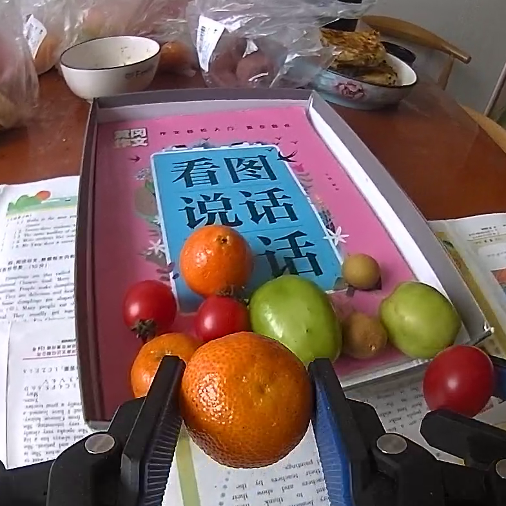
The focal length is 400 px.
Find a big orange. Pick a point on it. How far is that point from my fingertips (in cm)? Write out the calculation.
Where the fingertips would meet: at (250, 368), depth: about 13.1 cm
Big orange: at (245, 398), depth: about 9.8 cm
Forward = object depth - fingertip depth = 9.8 - 13.1 = -3.3 cm
Right of the fingertips: about -0.1 cm
Down from the fingertips: about -0.1 cm
Total distance = sqrt(forward^2 + right^2 + down^2) = sqrt((-3.3)^2 + (-0.1)^2 + (-0.1)^2) = 3.3 cm
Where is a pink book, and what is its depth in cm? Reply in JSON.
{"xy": [233, 184], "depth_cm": 31.0}
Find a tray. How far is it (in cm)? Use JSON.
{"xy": [394, 205], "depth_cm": 29.3}
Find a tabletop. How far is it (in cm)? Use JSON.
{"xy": [452, 160], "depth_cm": 42.2}
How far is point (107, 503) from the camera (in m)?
0.067
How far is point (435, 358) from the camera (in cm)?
14.6
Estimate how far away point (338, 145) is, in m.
0.358
